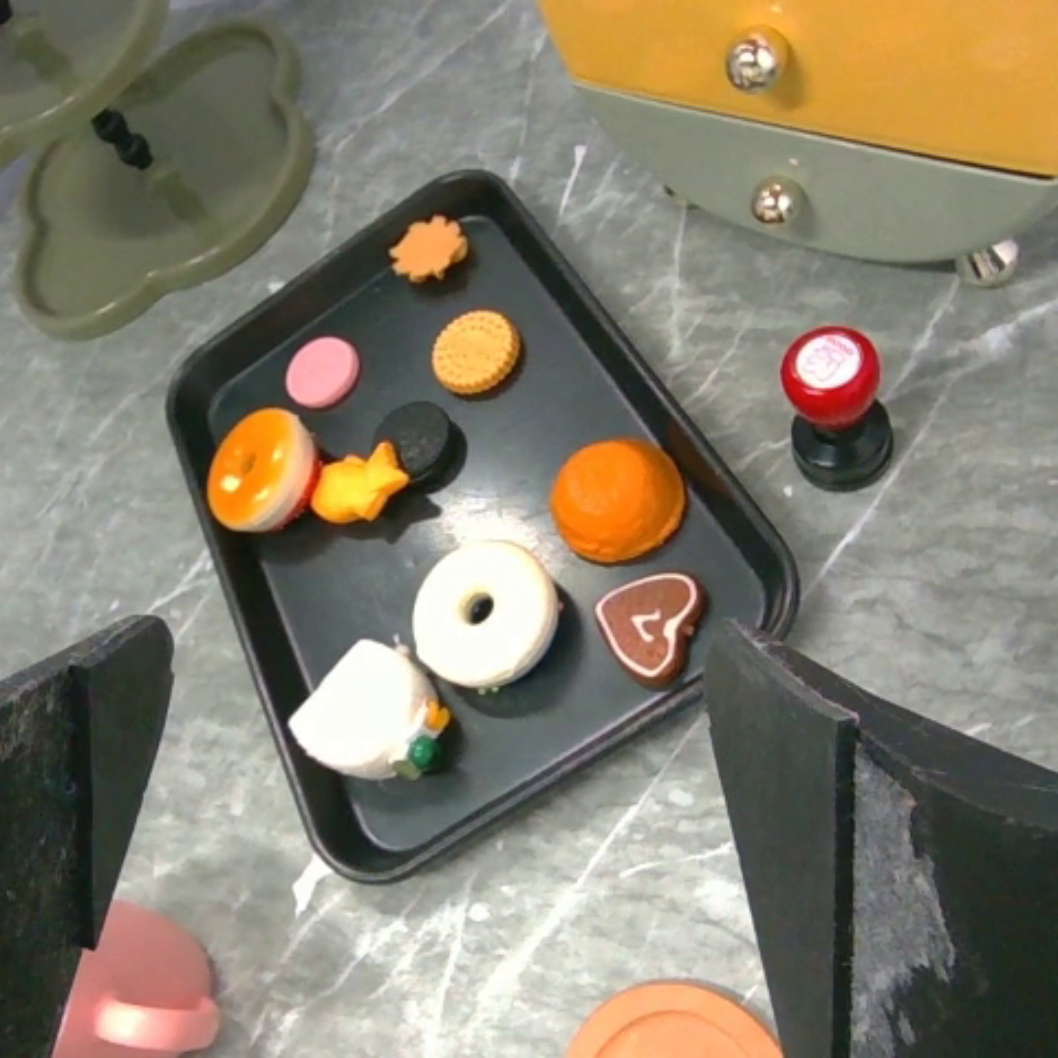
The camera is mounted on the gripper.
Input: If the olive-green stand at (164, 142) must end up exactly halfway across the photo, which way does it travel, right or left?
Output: right
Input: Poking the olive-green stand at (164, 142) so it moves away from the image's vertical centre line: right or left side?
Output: right
